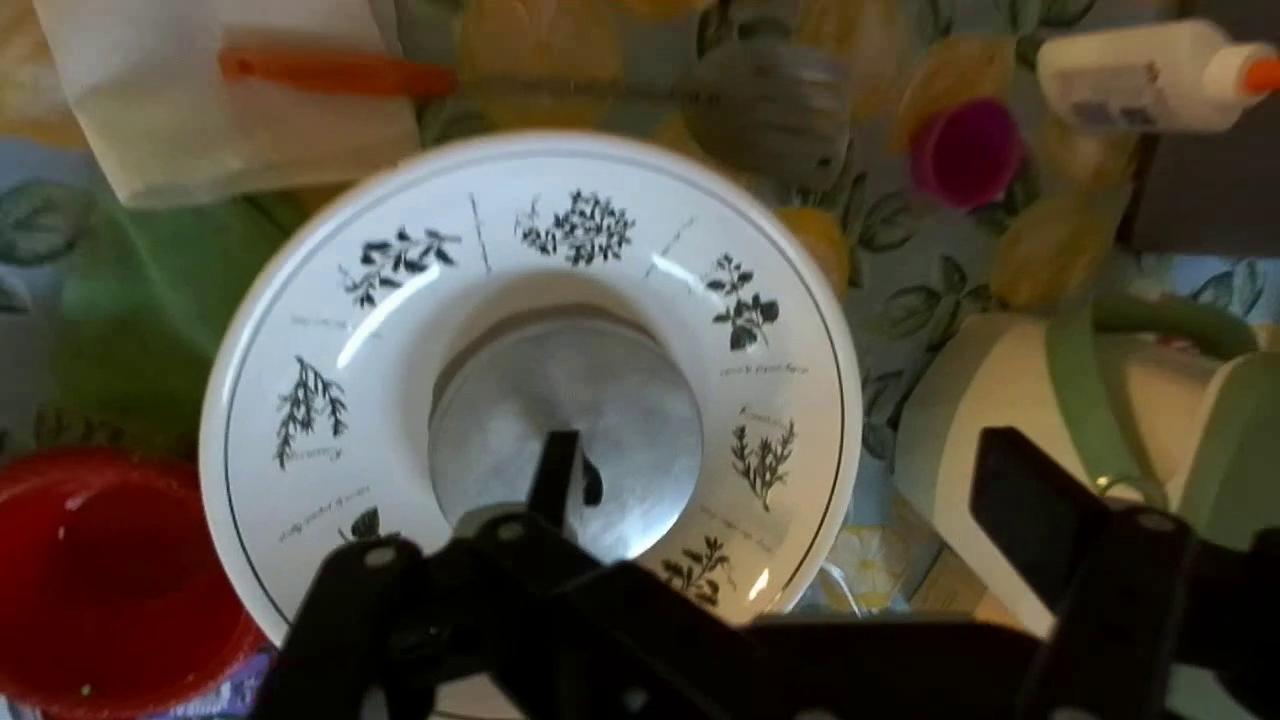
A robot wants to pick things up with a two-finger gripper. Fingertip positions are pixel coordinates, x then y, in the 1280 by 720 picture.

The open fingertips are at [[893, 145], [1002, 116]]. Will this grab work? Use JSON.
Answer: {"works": true}

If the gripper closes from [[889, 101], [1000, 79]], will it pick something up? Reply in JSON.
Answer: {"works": false, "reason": "slips"}

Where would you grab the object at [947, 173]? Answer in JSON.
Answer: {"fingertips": [[936, 221], [962, 80]]}

